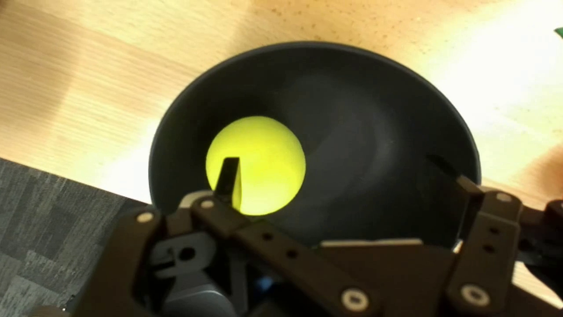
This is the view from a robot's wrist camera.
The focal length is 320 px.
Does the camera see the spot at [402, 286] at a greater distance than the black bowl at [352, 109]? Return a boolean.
False
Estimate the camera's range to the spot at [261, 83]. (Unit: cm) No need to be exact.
Estimated at 18 centimeters.
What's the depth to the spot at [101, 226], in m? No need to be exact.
Approximately 1.56 meters.
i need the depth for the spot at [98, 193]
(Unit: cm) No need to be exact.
Looks like 145 centimeters.
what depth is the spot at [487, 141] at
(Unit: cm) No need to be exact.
Roughly 22 centimeters from the viewpoint.
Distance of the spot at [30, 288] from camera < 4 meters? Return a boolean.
True
